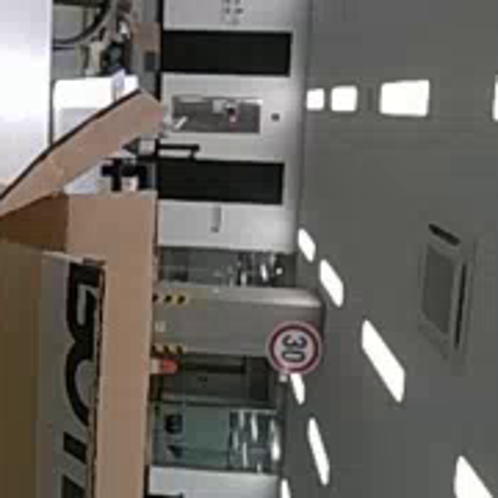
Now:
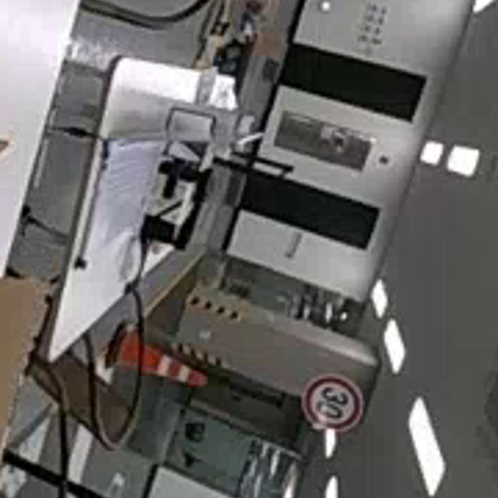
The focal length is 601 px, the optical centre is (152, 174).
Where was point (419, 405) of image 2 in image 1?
[367, 326]
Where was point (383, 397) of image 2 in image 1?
[334, 330]
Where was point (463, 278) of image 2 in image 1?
[373, 203]
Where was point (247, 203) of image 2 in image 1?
[163, 192]
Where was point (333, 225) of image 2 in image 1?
[247, 190]
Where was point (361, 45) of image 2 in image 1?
[226, 18]
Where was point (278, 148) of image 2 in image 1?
[178, 132]
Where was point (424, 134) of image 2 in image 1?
[303, 84]
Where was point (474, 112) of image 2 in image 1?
[341, 52]
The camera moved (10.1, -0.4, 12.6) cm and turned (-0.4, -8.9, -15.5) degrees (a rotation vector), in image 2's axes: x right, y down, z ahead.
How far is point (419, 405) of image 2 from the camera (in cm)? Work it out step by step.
Same point in image 1: (367, 326)
Lens distortion: small
Corrected for the turn = (367, 326) rotated by (0.4, 8.9, 15.5) degrees = (425, 400)
Parallax in x = 425 - 419 = 6 px, too small to triangulate
Depth ~ 555.5 cm
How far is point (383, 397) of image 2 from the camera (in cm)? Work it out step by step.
Same point in image 1: (334, 330)
Lens distortion: small
Corrected for the turn = (334, 330) rotated by (0.4, 8.9, 15.5) degrees = (388, 392)
Parallax in x = 388 - 383 = 5 px, too small to triangulate
Depth ~ 695.7 cm
